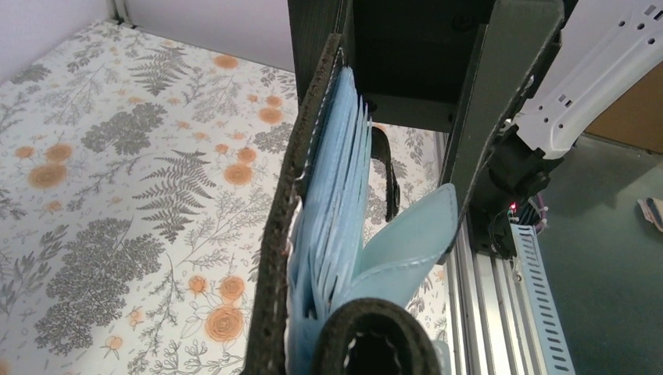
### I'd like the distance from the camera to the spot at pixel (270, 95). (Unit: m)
About 0.632 m.

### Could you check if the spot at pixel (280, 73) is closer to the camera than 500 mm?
No

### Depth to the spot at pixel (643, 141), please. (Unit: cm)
About 77.8 cm from the camera.

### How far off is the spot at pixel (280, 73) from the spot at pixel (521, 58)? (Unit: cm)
Looks like 64.0 cm.

